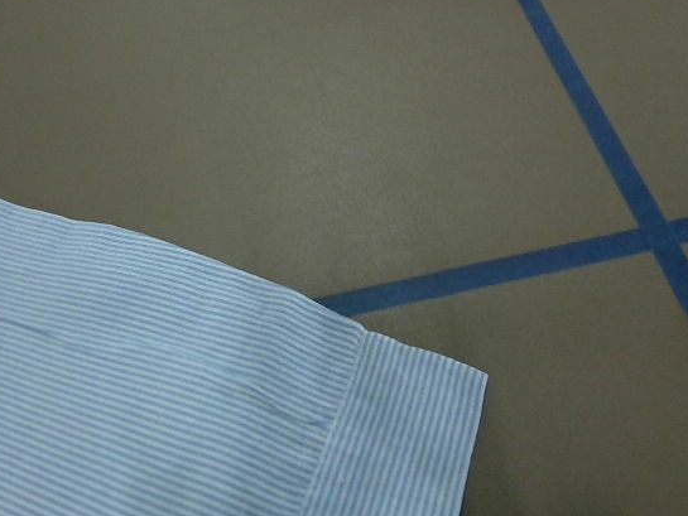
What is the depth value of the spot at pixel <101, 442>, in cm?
About 20.2 cm from the camera.
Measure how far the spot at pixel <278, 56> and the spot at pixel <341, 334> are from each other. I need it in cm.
Around 15.4 cm.
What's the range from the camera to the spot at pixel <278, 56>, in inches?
Roughly 11.3 in.
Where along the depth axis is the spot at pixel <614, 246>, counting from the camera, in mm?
214 mm, roughly.
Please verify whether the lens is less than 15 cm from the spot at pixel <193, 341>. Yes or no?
No.
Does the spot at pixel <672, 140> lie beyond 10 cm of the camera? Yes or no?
Yes.
